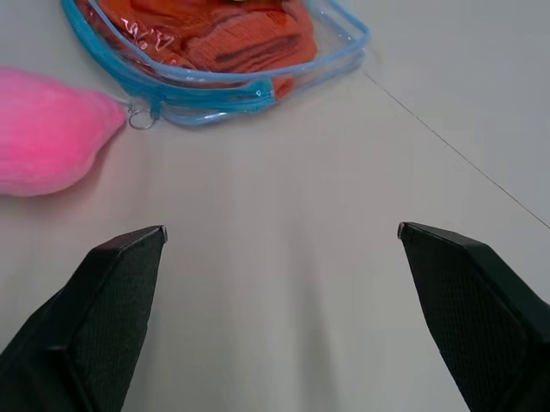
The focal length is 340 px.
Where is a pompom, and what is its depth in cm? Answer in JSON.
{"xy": [48, 130], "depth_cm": 16.2}
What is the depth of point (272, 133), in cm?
25.0
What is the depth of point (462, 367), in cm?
7.1
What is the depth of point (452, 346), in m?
0.075
